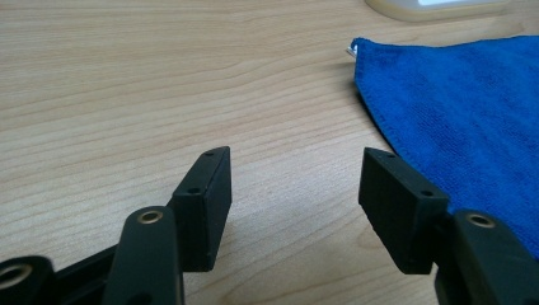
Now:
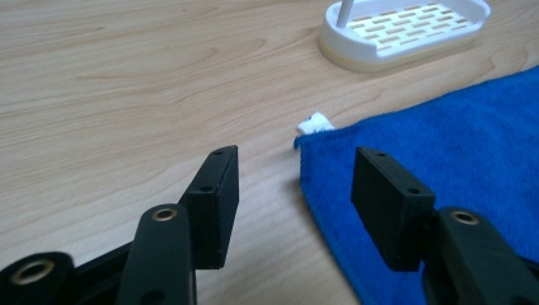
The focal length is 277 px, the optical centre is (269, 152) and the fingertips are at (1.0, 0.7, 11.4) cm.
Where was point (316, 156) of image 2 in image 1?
[367, 62]
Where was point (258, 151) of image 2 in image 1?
[315, 61]
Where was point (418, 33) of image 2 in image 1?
out of view
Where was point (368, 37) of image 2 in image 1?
out of view
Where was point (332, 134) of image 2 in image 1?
[380, 47]
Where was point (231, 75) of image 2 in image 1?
[289, 9]
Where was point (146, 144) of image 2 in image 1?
[222, 45]
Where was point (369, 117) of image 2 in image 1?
[410, 45]
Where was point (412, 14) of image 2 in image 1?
out of view
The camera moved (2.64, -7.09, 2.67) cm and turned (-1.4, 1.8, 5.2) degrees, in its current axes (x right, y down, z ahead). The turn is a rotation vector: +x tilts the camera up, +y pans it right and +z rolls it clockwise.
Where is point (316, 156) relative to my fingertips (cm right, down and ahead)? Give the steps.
In image 1: (367, 62)
Lens distortion: small
Without the rotation = (367, 62) rotated by (1.4, -1.8, -5.2) degrees = (349, 47)
Disparity in y = 47 - 156 = -109 px
Pixels from centre = 47 - 152 = -105 px
Depth = (focal length * move down - pixels from centre * move ahead) / disparity = (277 * (-7.09) - (-105) * 2.67) / (-109) = (-1963.93 - (-280.35)) / (-109) = -1683.58 / (-109) = 15.4 cm
Right of the camera = (x - centre x) * depth / focal length = (316 - 269) * 15.4 / 277 = 2.6 cm
Down from the camera = (y - centre y) * depth / focal length = (156 - 152) * 15.4 / 277 = 0.2 cm
From the fingertips = (right, down, depth) - fingertips = (2.6, 0.2, 15.4) - (1.0, 0.7, 11.4) = (1.6, -0.5, 4.0) cm
Would the fingertips close on that exact spot? no
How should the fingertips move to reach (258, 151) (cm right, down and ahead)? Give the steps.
In image 1: (315, 61)
Lens distortion: small
Without the rotation = (315, 61) rotated by (1.4, -1.8, -5.2) degrees = (298, 50)
Disparity in y = 50 - 151 = -101 px
Pixels from centre = 50 - 152 = -102 px
Depth = (focal length * move down - pixels from centre * move ahead) / disparity = (277 * (-7.09) - (-102) * 2.67) / (-101) = (-1963.93 - (-272.34)) / (-101) = -1691.59 / (-101) = 16.7 cm
Right of the camera = (x - centre x) * depth / focal length = (258 - 269) * 16.7 / 277 = -0.7 cm
Down from the camera = (y - centre y) * depth / focal length = (151 - 152) * 16.7 / 277 = -0.1 cm
From the fingertips = (right, down, depth) - fingertips = (-0.7, -0.1, 16.7) - (1.0, 0.7, 11.4) = (-1.7, -0.8, 5.3) cm
Would the fingertips close on that exact spot? no
